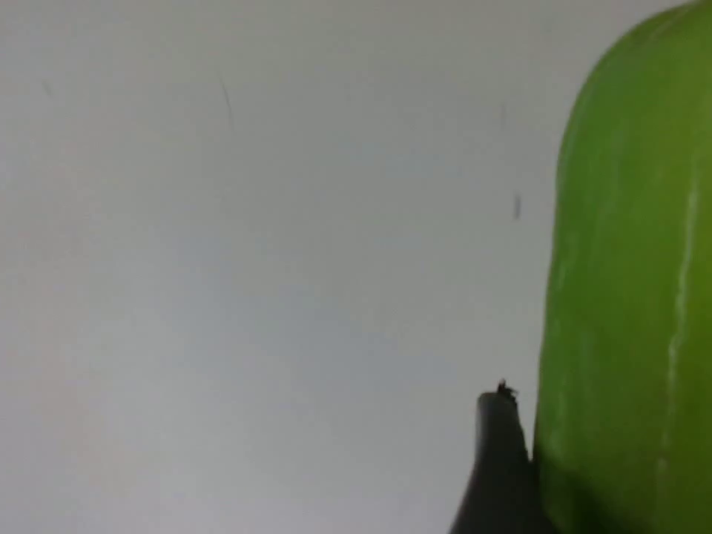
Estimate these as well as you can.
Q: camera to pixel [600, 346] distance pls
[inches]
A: 3.5 in
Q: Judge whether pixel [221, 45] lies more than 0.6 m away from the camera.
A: no
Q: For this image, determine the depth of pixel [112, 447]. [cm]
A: 28.0 cm
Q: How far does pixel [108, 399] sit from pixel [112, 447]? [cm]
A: 2.0 cm
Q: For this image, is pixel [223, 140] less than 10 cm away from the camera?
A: no
